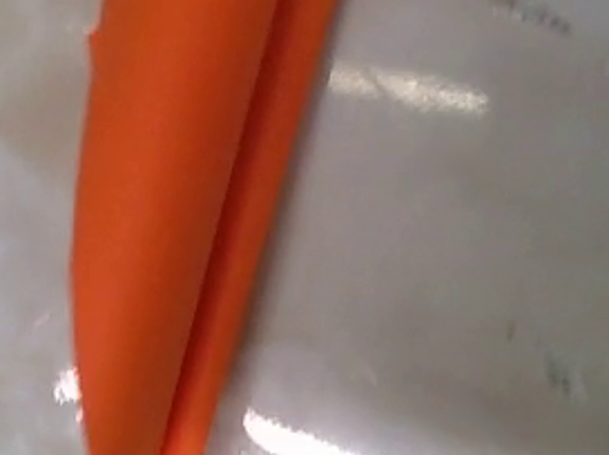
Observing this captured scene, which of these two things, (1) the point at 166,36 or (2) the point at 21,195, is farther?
(2) the point at 21,195

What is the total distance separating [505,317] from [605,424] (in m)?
0.021

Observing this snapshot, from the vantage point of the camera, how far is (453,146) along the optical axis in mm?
132

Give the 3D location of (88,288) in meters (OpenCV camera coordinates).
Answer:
(-0.033, 0.009, 0.131)

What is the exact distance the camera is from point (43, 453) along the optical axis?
6.23 inches

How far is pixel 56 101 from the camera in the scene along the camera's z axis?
0.149 meters

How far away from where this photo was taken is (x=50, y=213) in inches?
5.99

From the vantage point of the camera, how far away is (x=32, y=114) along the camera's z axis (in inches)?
5.95

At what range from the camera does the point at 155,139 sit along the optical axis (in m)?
0.124

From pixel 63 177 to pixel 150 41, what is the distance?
0.126ft

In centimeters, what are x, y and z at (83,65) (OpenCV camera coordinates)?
(-3.8, -2.8, 14.7)

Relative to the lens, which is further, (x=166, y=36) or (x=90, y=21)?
(x=90, y=21)

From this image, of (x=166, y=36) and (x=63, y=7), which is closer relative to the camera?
(x=166, y=36)

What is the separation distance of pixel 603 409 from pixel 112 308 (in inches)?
2.88

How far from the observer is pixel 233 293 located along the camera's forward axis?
0.460 feet

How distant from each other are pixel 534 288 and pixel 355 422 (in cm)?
3.5

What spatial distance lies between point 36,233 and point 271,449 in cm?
5.5

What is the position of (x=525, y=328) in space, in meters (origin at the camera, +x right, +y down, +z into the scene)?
(0.032, 0.015, 0.132)

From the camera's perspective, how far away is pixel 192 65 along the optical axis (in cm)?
12.3

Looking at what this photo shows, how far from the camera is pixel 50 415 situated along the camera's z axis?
157 millimetres
